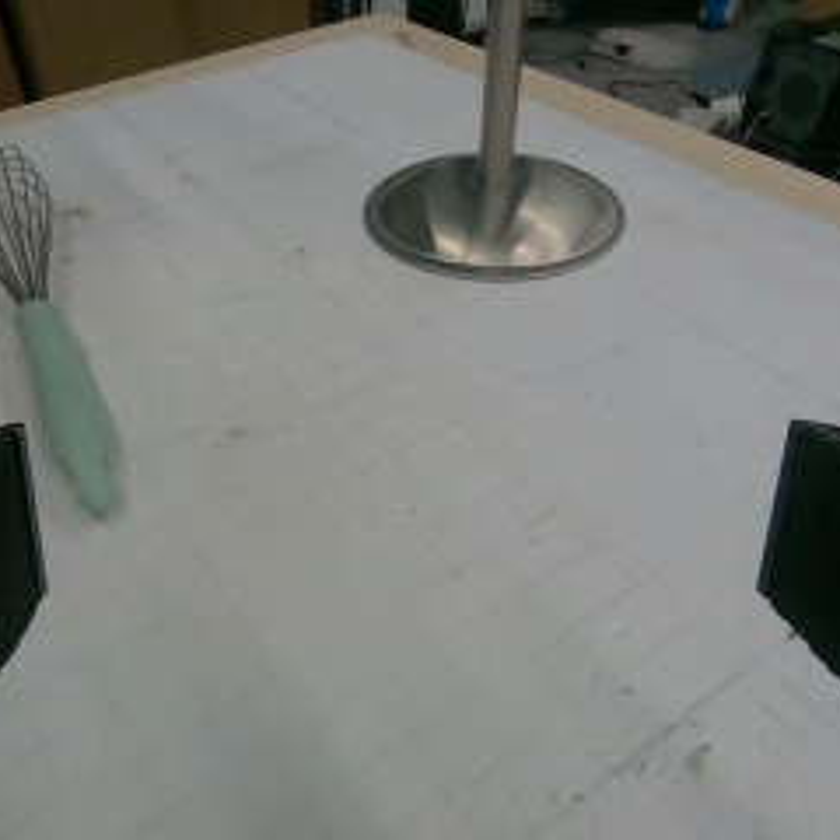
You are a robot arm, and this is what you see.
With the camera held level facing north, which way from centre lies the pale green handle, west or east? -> west
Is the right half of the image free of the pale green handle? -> yes
